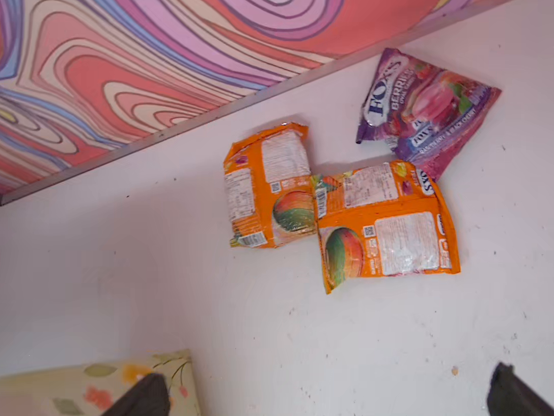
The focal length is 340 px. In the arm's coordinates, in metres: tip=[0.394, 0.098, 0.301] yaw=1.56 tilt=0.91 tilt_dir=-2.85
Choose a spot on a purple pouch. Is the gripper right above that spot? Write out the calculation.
Purple pouch: at (425, 106)
Spot straight below the gripper: (422, 357)
Offset right in the image ≈ 0.036 m
Offset up in the image ≈ 0.242 m
Image right, in the arm's axes = (cos(yaw), sin(yaw)) = (cos(1.56), sin(1.56)) = (0.011, 1.000)
Image up, in the arm's axes = (-sin(yaw), cos(yaw)) = (-1.000, 0.011)
Move = offset right · image right + offset up · image up = 0.036 · (0.011, 1.000) + 0.242 · (-1.000, 0.011) = (-0.242, 0.039) m
Goal = tip + move = (0.394, 0.098) + (-0.242, 0.039) = (0.152, 0.137) m
Length of the move = √((-0.242)² + 0.039²) = 0.245 m
Lined up (within 0.02 m)? 0.245 ≥ 0.02, so no
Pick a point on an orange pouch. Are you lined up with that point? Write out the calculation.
Orange pouch: at (384, 217)
Spot straight below the gripper: (422, 357)
Offset right in the image ≈ -0.021 m
Offset up in the image ≈ 0.131 m
Image right, in the arm's axes = (cos(yaw), sin(yaw)) = (cos(1.56), sin(1.56)) = (0.011, 1.000)
Image up, in the arm's axes = (-sin(yaw), cos(yaw)) = (-1.000, 0.011)
Move = offset right · image right + offset up · image up = -0.021 · (0.011, 1.000) + 0.131 · (-1.000, 0.011) = (-0.131, -0.020) m
Goal = tip + move = (0.394, 0.098) + (-0.131, -0.020) = (0.263, 0.078) m
Length of the move = √((-0.131)² + (-0.020)²) = 0.133 m
Lined up (within 0.02 m)? 0.133 ≥ 0.02, so no
